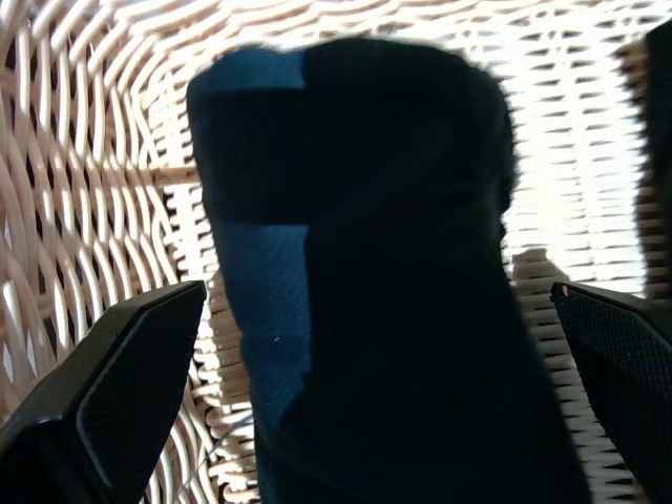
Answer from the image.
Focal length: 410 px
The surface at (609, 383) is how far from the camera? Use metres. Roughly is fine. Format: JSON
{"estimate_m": 0.08}
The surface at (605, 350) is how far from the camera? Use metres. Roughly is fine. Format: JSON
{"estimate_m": 0.08}
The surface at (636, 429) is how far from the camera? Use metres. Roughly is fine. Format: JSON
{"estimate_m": 0.07}
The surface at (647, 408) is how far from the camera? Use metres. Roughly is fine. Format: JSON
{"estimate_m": 0.07}
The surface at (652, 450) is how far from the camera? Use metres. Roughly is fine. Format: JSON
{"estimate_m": 0.07}
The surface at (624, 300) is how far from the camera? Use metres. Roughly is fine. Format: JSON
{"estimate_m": 0.08}
